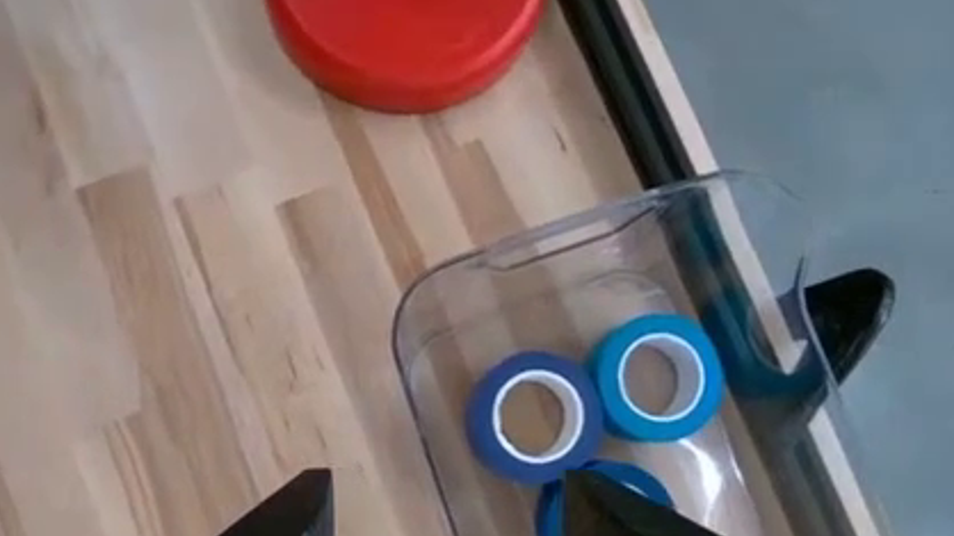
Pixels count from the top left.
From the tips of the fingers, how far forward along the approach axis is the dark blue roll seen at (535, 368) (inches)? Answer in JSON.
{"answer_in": 9.0}

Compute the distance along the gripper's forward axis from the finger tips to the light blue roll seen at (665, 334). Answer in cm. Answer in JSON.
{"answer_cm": 24.1}

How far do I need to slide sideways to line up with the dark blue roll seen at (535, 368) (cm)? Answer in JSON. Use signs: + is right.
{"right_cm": 5.8}

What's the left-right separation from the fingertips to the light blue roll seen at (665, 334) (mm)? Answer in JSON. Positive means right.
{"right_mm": 122}

